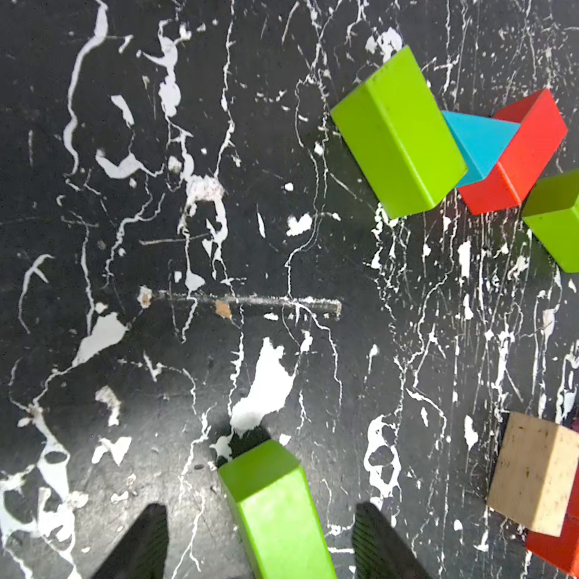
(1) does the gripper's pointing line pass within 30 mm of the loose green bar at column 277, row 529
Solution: No
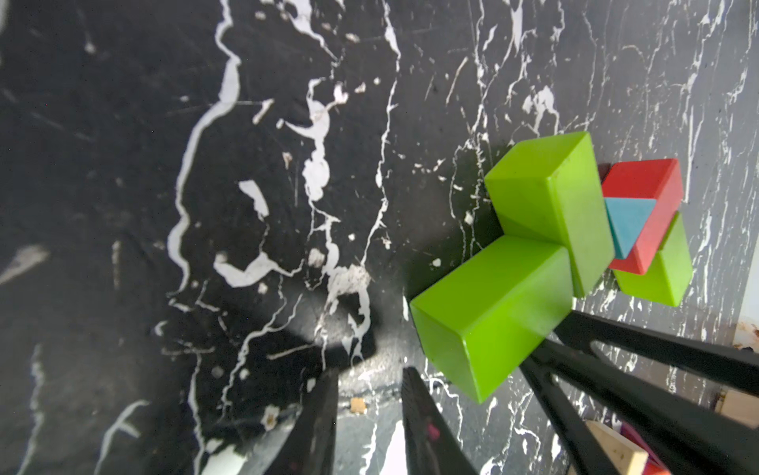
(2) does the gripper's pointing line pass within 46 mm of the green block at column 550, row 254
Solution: No
